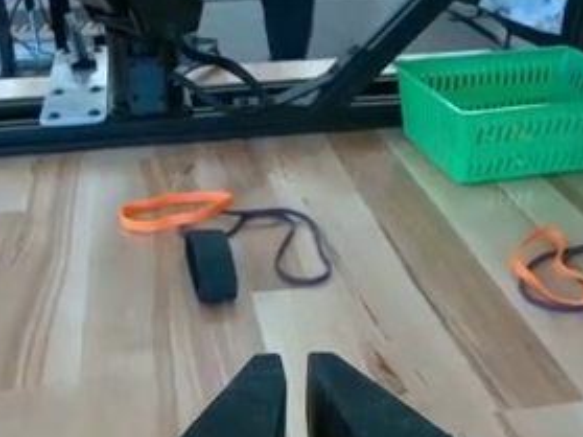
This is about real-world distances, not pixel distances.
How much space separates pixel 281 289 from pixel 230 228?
0.232ft

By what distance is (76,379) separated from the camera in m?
0.298

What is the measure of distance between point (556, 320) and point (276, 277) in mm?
145

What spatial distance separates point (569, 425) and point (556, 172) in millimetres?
246

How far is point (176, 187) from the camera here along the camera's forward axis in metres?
0.464

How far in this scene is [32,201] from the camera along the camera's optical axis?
0.442m

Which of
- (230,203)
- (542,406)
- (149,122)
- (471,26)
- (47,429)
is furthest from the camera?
(471,26)

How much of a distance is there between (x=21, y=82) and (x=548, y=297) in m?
0.489

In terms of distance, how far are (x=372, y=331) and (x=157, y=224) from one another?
154mm

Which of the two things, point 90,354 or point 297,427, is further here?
point 90,354

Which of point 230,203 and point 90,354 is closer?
point 90,354

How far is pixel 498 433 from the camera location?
0.280m

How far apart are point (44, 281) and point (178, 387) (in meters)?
0.118

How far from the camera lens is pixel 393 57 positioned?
21.02 inches

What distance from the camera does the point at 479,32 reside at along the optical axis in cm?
361.1

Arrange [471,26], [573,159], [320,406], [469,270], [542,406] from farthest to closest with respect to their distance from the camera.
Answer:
1. [471,26]
2. [573,159]
3. [469,270]
4. [542,406]
5. [320,406]

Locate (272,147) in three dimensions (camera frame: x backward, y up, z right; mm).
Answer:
(-522, 53, -16)

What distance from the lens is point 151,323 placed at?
33.5 centimetres

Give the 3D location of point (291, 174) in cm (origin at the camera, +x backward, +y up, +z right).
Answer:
(-48.3, 3.0, -0.1)

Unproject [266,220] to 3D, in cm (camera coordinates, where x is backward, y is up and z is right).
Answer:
(-42.7, -0.2, -1.7)

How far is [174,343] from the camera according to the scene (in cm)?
32.3

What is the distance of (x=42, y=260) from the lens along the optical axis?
383mm

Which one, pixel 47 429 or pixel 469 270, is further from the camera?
pixel 469 270
